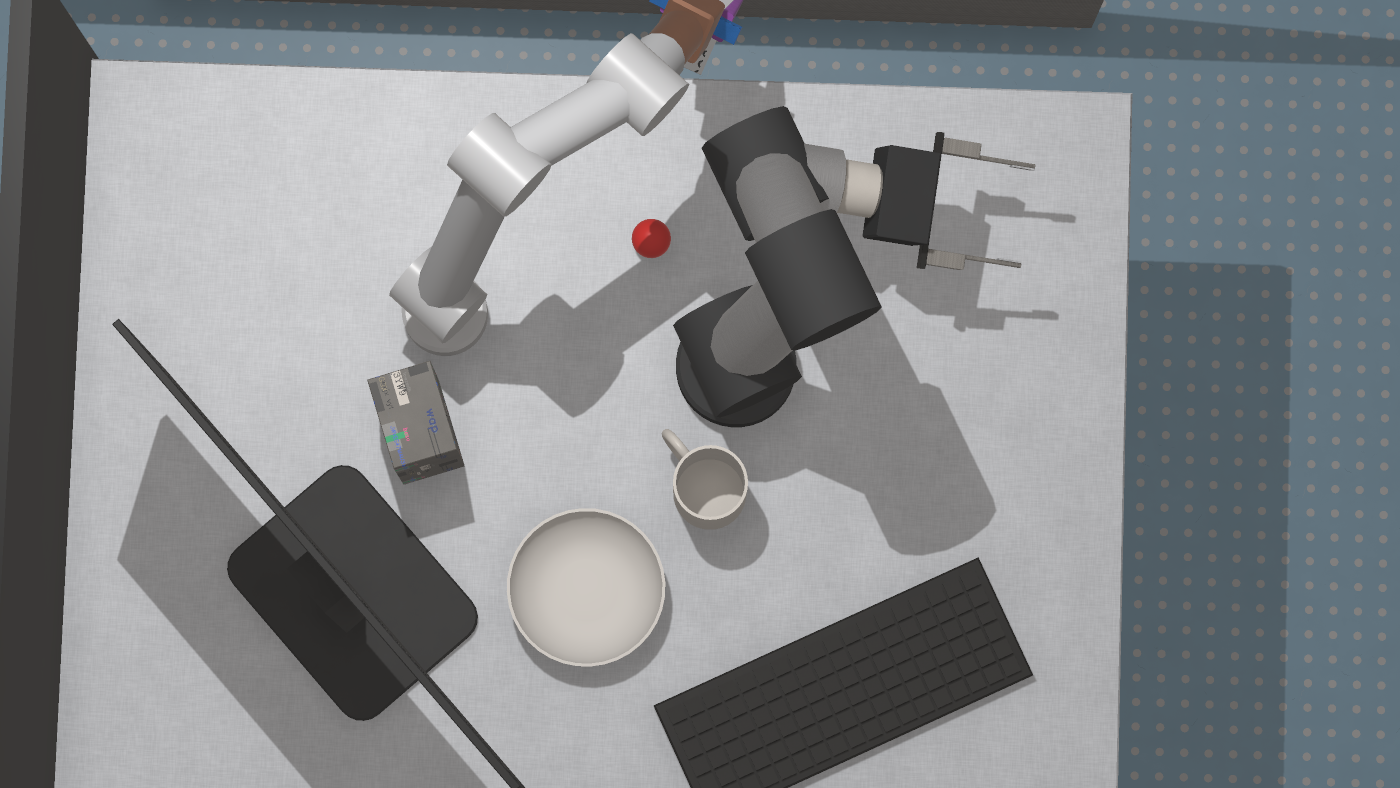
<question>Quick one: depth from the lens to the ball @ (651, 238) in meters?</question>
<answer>4.37</answer>
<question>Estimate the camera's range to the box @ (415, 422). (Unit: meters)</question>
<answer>4.23</answer>
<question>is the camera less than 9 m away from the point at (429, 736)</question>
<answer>Yes.</answer>
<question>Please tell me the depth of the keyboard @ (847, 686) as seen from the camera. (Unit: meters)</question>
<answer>4.33</answer>
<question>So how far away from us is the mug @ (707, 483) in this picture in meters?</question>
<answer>4.37</answer>
